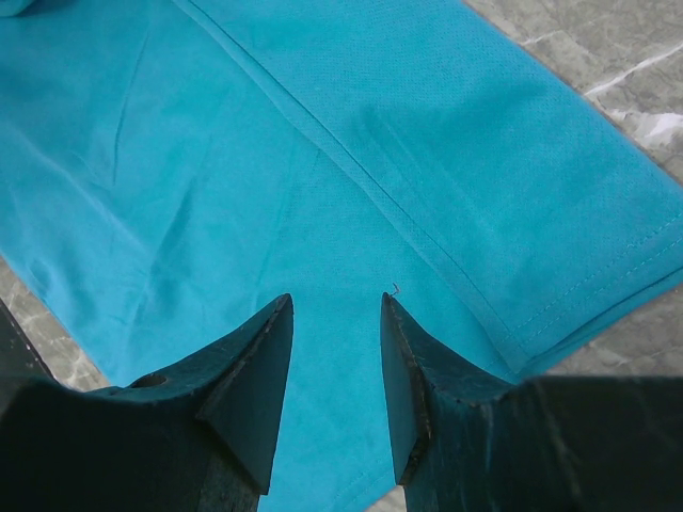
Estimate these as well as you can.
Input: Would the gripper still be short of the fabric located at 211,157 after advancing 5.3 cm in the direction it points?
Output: Yes
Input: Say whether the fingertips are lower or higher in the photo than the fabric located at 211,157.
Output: Lower
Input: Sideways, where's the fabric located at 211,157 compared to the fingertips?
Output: 8.0 cm left
